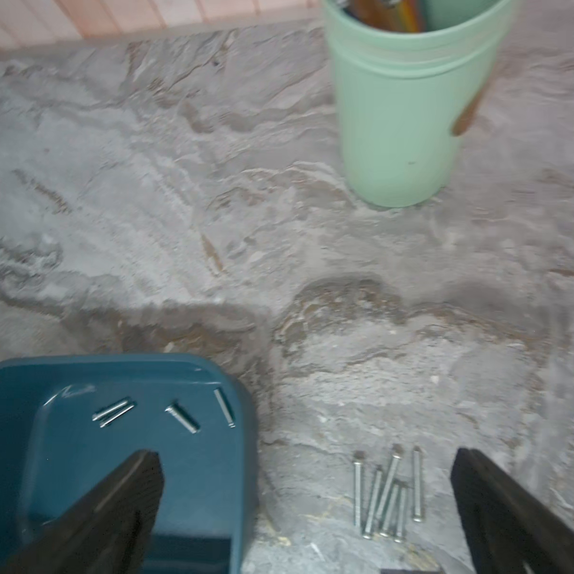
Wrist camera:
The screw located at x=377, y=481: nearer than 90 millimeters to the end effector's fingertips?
No.
